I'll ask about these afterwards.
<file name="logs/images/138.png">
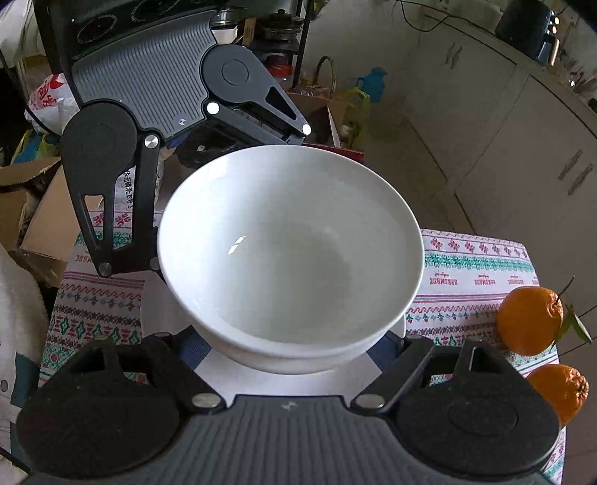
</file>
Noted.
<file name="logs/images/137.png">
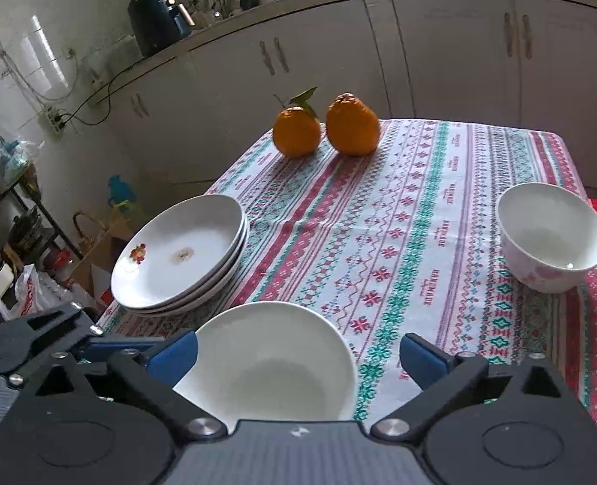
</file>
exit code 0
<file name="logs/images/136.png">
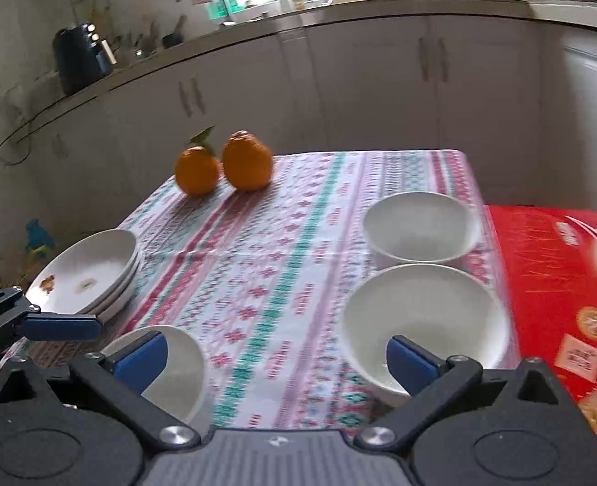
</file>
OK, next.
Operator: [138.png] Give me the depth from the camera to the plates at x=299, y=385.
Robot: Close to 17 cm.
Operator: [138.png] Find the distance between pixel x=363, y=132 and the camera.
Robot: 109 cm or so.
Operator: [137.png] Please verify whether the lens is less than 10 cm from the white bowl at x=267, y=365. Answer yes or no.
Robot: no
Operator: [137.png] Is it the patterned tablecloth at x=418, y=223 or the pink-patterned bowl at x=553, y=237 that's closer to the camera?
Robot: Closer: the pink-patterned bowl
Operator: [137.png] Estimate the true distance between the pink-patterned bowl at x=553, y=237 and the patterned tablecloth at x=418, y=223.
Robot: approx 15 cm
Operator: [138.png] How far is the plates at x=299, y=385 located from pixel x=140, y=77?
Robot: The distance is about 20 cm.
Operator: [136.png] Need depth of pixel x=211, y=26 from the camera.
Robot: Roughly 137 cm.
